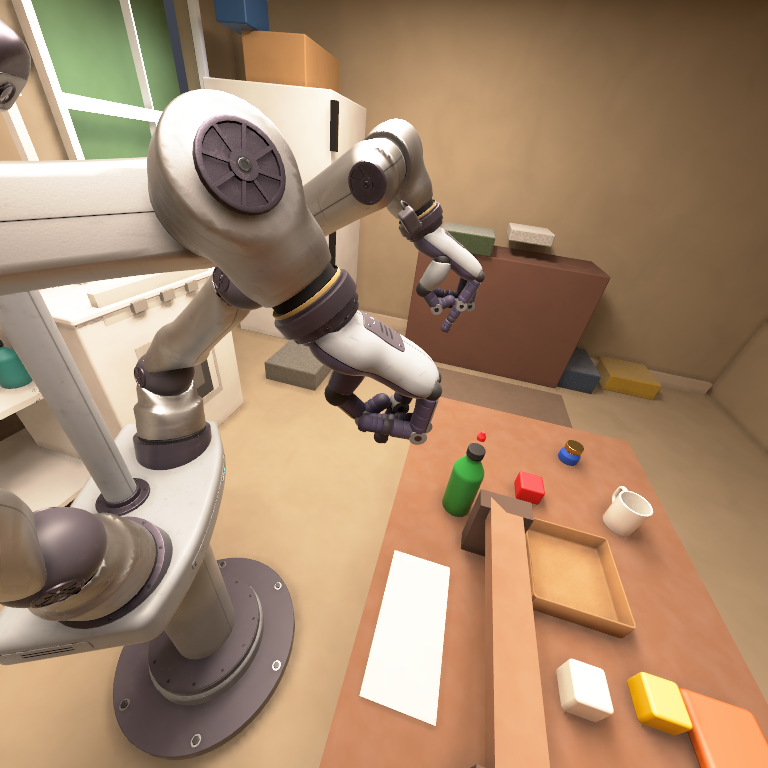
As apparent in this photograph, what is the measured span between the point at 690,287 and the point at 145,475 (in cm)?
366.0

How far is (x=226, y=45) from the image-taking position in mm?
2481

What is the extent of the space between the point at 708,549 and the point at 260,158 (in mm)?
2452

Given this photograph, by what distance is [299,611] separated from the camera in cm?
123.3

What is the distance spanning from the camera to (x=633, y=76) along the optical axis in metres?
2.09

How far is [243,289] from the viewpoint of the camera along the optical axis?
0.20 metres

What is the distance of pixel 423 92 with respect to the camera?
2393mm

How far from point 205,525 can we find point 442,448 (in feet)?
2.06

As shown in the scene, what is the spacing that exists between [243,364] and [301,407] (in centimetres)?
72.2

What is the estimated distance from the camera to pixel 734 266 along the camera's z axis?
2463mm

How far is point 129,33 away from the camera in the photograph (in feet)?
5.96

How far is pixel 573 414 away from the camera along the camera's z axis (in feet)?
8.16

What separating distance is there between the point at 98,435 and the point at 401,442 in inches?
63.89

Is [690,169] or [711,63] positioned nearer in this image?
[711,63]

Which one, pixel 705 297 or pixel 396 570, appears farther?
pixel 705 297

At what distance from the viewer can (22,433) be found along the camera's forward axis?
1.69m

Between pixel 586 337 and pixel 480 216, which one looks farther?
pixel 586 337

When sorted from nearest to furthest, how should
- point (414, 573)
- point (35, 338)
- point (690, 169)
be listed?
point (35, 338) < point (414, 573) < point (690, 169)

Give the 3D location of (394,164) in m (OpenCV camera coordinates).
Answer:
(0.012, -0.245, 0.363)

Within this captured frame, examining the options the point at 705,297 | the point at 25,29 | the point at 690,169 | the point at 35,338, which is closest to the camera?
the point at 35,338

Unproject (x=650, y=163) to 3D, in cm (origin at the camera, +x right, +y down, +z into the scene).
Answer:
(187.4, -155.0, 228.3)

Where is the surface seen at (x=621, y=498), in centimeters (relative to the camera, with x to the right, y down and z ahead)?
(56.4, 27.2, 77.1)

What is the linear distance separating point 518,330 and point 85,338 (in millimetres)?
2576
